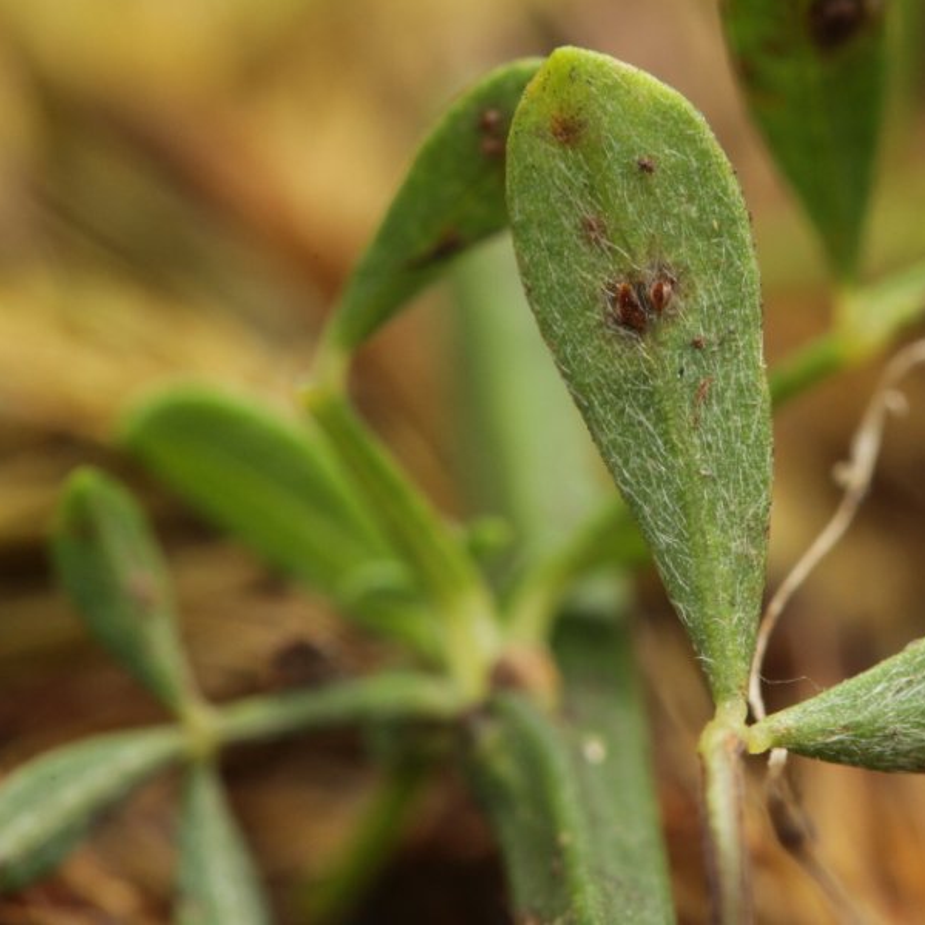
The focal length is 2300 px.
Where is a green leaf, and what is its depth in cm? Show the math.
Pixel: (654, 326)
Edge pixels: (577, 50), (743, 692)
Size in pixels = sqrt((743 - 577)^2 + (692 - 50)^2) = 663 px
Actual size: about 1.0 cm
Distance from the camera = focal length * actual size / size in pixels = 2300 * 1.0 / 663 = 3.5 cm
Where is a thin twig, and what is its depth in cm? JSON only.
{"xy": [851, 486], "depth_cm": 4.1}
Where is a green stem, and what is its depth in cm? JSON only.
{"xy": [421, 543], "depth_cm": 4.1}
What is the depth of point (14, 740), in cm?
4.9
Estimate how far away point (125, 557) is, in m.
0.04
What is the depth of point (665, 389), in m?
0.04
